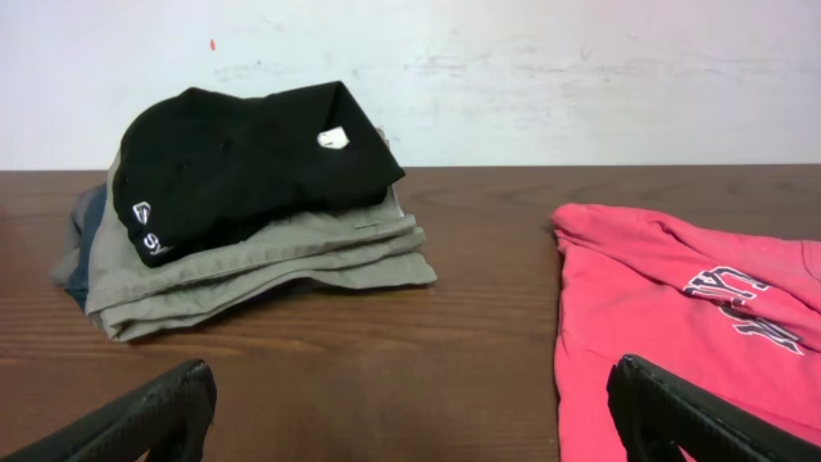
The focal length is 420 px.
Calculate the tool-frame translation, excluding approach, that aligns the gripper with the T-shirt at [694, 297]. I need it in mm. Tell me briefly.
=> Go 258 mm right and 149 mm down.
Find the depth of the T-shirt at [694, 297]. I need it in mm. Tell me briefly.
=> The camera is 379 mm from the T-shirt at [694, 297].
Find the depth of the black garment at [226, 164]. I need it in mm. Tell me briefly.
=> The camera is 336 mm from the black garment at [226, 164].
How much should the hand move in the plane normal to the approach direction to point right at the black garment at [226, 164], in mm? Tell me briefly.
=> Move the gripper 151 mm left and 27 mm down.
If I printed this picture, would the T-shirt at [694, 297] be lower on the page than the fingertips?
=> No.
